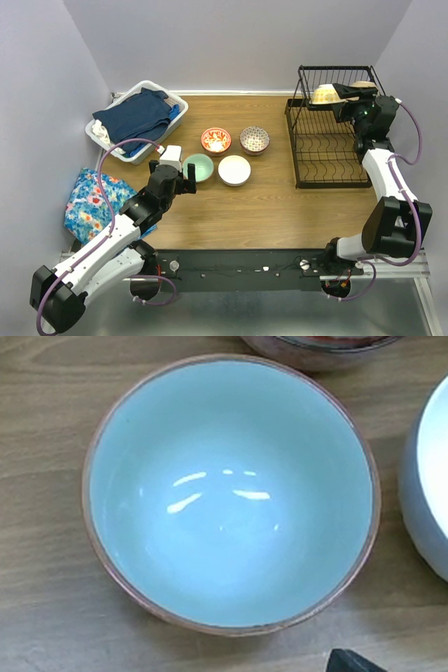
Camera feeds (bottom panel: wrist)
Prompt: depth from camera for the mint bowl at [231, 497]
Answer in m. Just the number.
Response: 0.281

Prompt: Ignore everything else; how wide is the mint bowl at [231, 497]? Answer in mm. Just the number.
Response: 119

